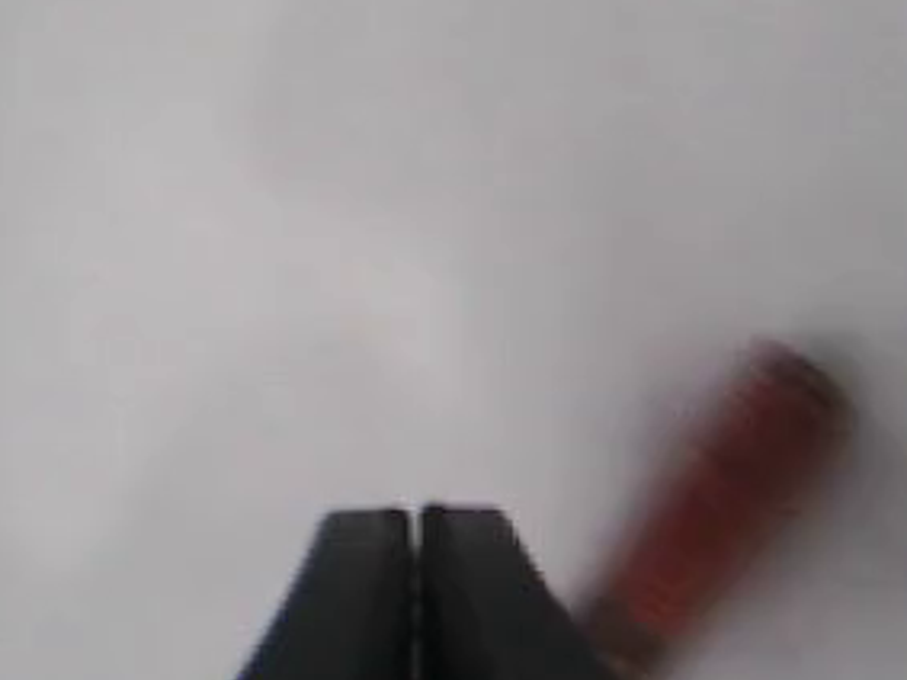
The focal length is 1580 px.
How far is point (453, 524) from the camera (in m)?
0.113
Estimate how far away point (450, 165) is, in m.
0.160
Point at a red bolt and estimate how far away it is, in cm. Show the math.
Position in the image: (725, 482)
Edge pixels: (664, 472), (764, 558)
Span in the image = sqrt((764 - 664)^2 + (558 - 472)^2) = 132 px
True span: about 1.1 cm
Depth = focal length * true span / span in the image = 1580 * 1.1 / 132 = 13.2 cm
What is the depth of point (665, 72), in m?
0.145
